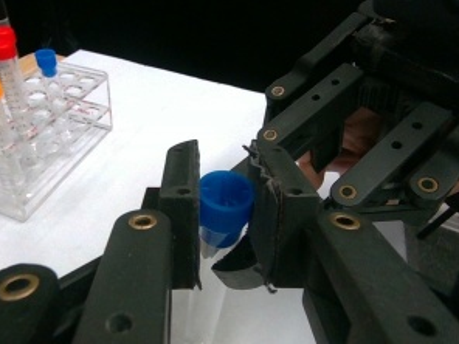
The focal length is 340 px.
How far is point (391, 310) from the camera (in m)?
0.049
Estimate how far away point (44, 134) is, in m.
0.289
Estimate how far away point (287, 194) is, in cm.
7.4
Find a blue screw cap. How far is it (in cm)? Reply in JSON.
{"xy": [224, 205], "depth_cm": 9.7}
